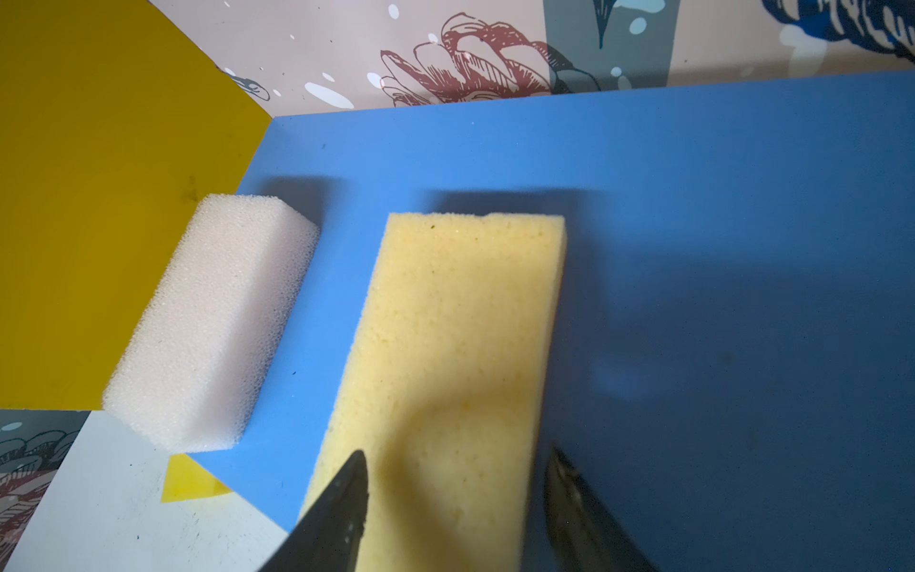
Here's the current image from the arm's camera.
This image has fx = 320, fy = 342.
If a robot wrongly reported which side of the pale yellow sponge near x=460, y=322 the cream sponge near x=212, y=322 is on, what did it report, left or right? Answer: right
To guide a person at the camera from the cream sponge near x=212, y=322 to the pale yellow sponge near x=460, y=322, do I say go right or left? Answer: right
